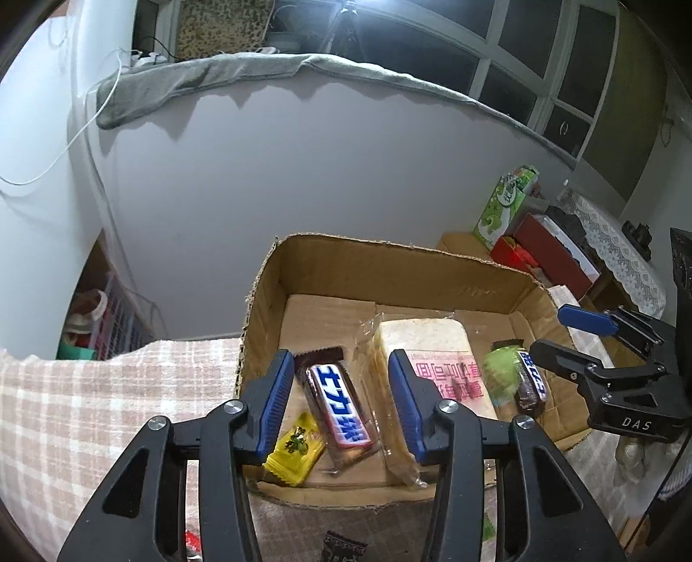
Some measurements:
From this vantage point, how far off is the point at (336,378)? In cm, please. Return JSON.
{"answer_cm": 16.0}
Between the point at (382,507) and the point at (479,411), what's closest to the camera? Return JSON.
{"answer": "point at (382,507)"}
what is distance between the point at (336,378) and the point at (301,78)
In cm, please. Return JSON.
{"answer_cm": 48.9}
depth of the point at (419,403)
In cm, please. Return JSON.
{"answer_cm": 8.0}
